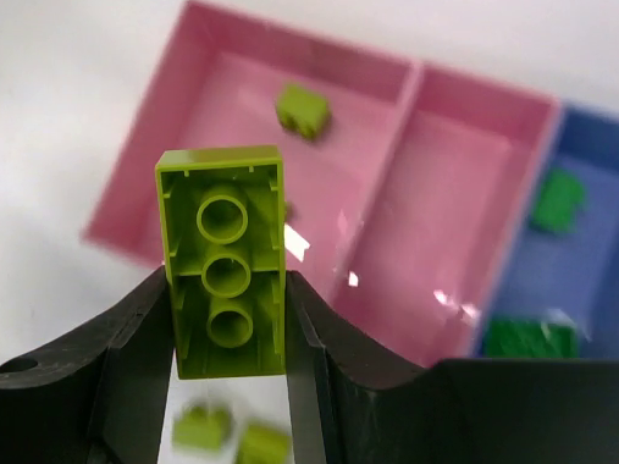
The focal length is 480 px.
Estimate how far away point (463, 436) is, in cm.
3.1
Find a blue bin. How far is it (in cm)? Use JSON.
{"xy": [570, 276], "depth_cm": 29.2}
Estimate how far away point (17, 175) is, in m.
0.392
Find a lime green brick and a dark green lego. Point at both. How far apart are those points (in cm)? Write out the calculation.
Lime green brick: pixel (220, 195), depth ≈ 12.2 cm
Dark green lego: pixel (562, 195), depth ≈ 27.0 cm
Difference across the image ≈ 18.6 cm
Depth difference = 27.0 - 12.2 = 14.8 cm
Total distance = √(difference across the image² + depth difference²) = √(18.6² + 14.8²) = 23.8 cm
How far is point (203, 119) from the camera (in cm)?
36.0
